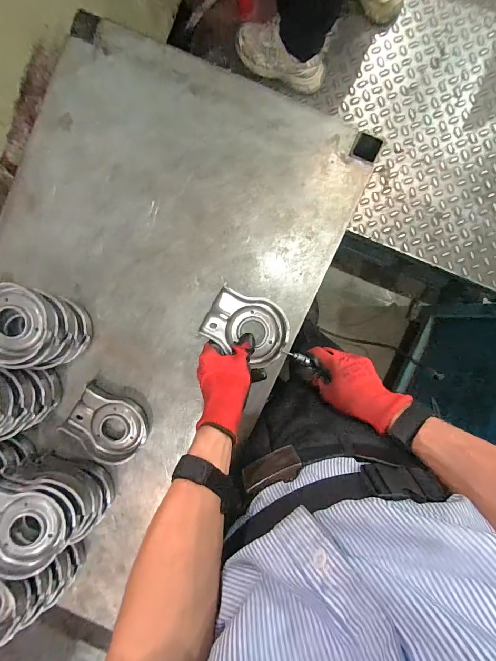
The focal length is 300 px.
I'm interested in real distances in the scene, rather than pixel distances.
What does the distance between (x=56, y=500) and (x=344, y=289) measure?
1.051 metres

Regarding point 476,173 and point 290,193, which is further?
point 476,173

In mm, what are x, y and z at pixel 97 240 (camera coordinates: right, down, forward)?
(-230, -138, 455)

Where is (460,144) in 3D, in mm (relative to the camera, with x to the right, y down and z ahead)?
(604, -527, 846)

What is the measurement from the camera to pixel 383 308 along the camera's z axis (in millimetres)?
1177

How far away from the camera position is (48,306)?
397mm

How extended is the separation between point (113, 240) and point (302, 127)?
0.329 metres

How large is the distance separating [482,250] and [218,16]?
0.972m

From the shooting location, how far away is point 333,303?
3.785 ft

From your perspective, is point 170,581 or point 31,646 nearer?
point 170,581

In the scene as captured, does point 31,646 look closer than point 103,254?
No

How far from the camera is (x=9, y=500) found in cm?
41.0

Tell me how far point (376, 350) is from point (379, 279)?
11.28 inches

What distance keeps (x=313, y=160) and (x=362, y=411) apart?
36.5cm

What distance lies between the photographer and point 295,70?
2.614 ft

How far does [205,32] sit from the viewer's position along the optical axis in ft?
2.678

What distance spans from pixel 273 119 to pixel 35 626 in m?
2.055

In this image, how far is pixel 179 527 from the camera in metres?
0.264

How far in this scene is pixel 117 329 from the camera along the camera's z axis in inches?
18.38

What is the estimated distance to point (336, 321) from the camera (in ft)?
3.835

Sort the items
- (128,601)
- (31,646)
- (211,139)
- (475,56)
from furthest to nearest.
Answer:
(31,646)
(475,56)
(211,139)
(128,601)

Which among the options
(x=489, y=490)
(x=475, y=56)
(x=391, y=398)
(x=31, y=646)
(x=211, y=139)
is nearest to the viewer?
(x=489, y=490)

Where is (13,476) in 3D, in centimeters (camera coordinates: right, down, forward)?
(-32.2, 20.1, 40.9)
